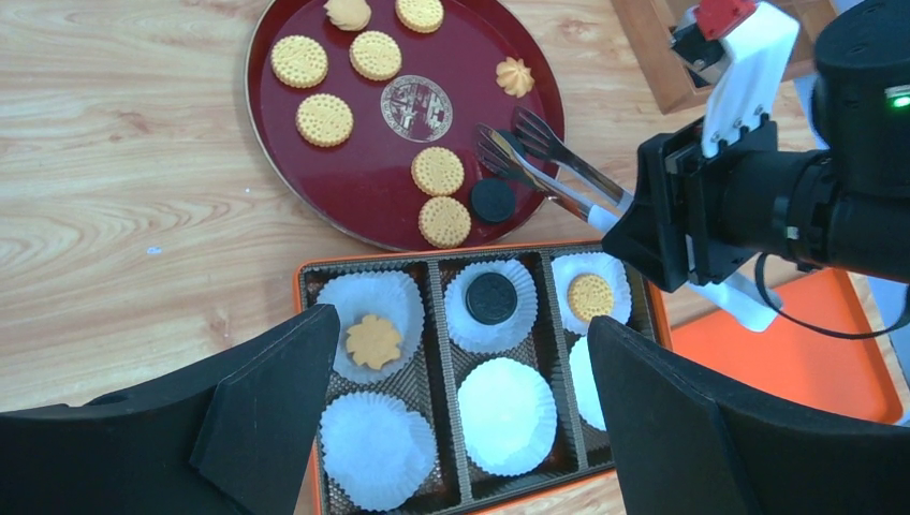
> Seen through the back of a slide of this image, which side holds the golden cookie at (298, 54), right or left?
right
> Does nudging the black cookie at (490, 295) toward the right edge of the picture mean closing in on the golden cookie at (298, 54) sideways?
no
